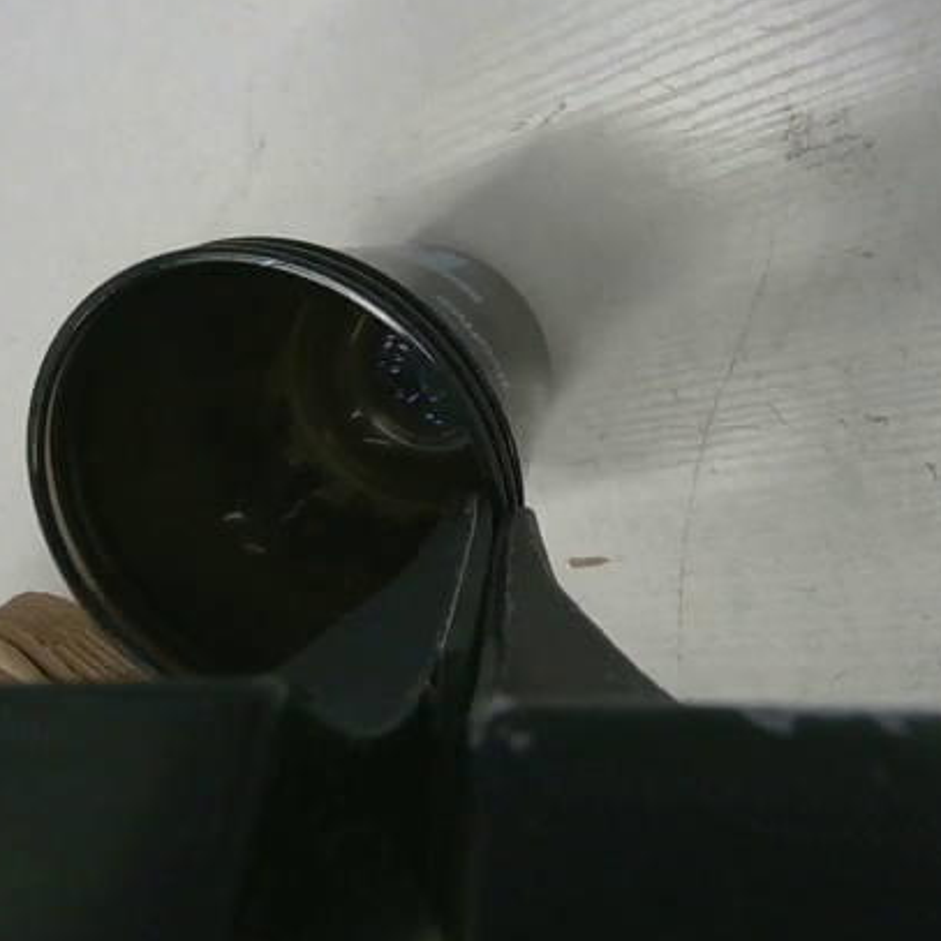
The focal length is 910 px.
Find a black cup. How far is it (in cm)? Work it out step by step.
Pixel: (264, 412)
Endpoints: (58, 563), (496, 273)
Apparent size = √((496 - 58)² + (563 - 273)²) = 525 px
Actual size ≈ 12.0 cm
Depth = focal length × actual size / apparent size = 910 × 12.0 / 525 = 20.8 cm
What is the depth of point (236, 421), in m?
0.202
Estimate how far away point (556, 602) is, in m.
0.099
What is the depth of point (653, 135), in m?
0.211
